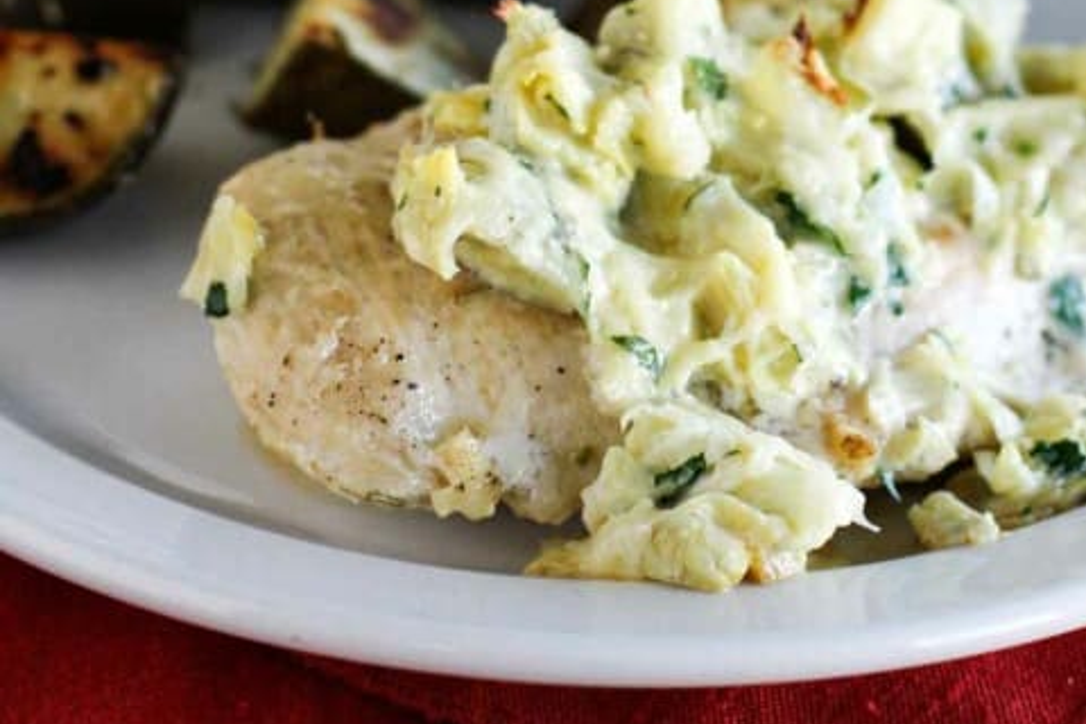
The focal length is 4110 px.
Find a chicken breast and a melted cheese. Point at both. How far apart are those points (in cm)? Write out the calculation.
Chicken breast: at (399, 351), depth ≈ 60.5 cm
Melted cheese: at (822, 252), depth ≈ 61.5 cm
Difference across the image ≈ 6.4 cm
Depth difference = 61.5 - 60.5 = 1.0 cm
Distance = √(difference across the image² + depth difference²) = √(6.4² + 1.0²) = 6.5 cm
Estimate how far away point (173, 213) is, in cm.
68.2
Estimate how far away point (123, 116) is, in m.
0.68
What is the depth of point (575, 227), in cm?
60.3
